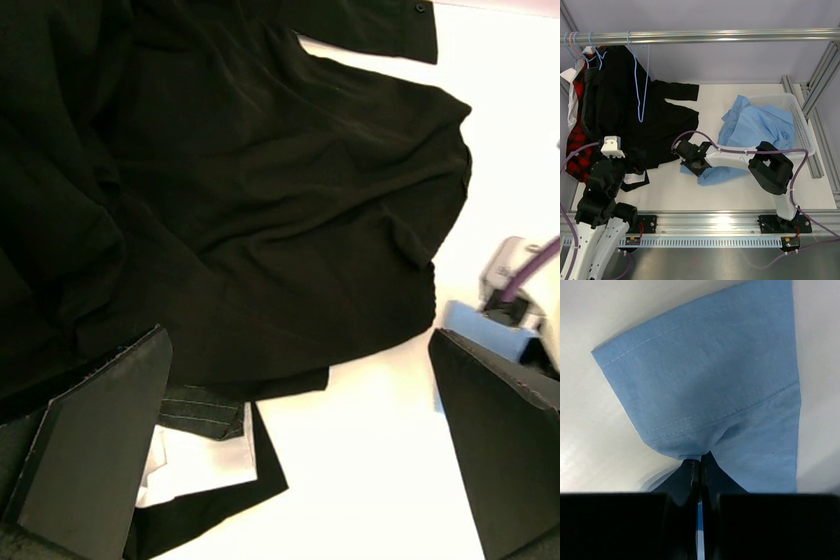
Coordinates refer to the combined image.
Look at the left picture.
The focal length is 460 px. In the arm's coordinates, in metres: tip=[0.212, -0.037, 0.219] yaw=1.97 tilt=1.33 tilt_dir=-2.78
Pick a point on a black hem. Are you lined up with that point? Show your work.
Black hem: pixel (432, 313)
Spot straight below the gripper: (261, 435)
Offset right in the picture: about 0.141 m
Offset up in the picture: about 0.105 m
Picture right, in the arm's axes = (cos(yaw), sin(yaw)) = (cos(1.97), sin(1.97)) = (-0.389, 0.921)
Picture up, in the arm's axes = (-sin(yaw), cos(yaw)) = (-0.921, -0.389)
Move = offset right * picture right + offset up * picture up = 0.141 * (-0.389, 0.921) + 0.105 * (-0.921, -0.389) = (-0.152, 0.089) m
Goal = tip + move = (0.212, -0.037) + (-0.152, 0.089) = (0.060, 0.052) m
Distance to move = sqrt((-0.152)^2 + 0.089^2) = 0.176 m
Lined up (within 0.02 m)? 0.176 >= 0.02, so no
